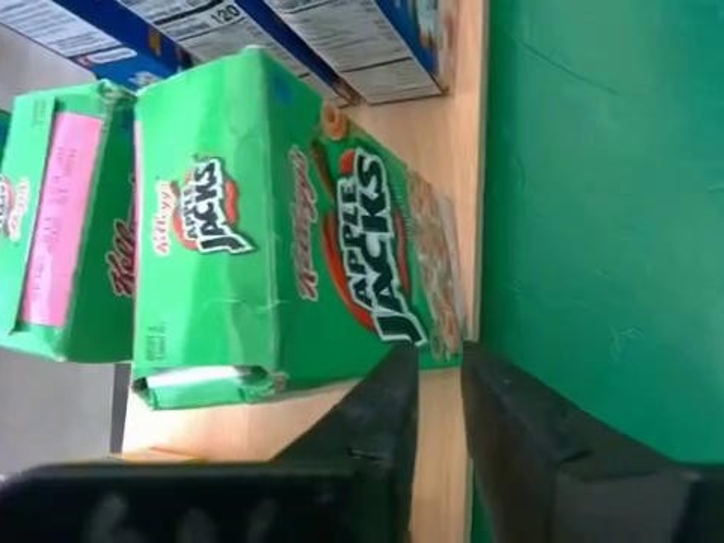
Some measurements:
Input: Width across the green cereal box at [294, 248], please.
A) 6.9 cm B) 4.6 cm C) 10.3 cm
Output: A
Input: If you stretched a string from the green cereal box at [294, 248] straight to the light wooden board at [429, 128], how long would it be?
A) 13.4 cm B) 6.6 cm
Output: A
